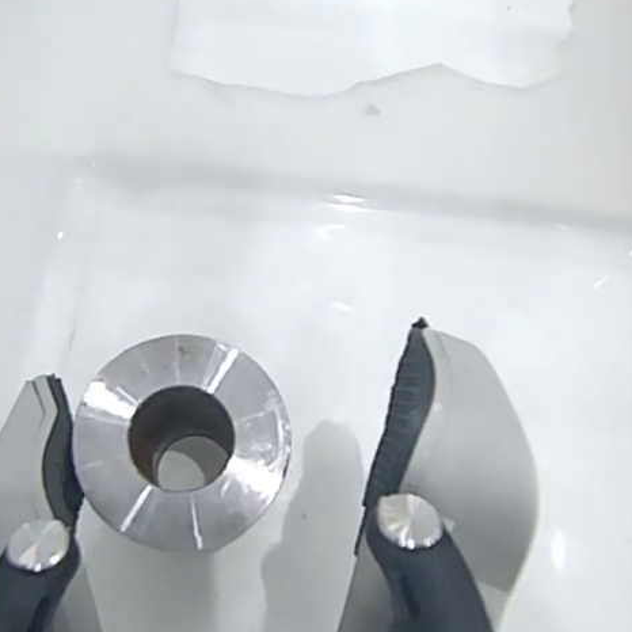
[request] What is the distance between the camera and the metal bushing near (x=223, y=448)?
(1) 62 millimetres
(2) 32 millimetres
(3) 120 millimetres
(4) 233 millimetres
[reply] 3
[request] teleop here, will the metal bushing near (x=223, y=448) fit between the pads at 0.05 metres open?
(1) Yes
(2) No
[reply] 1
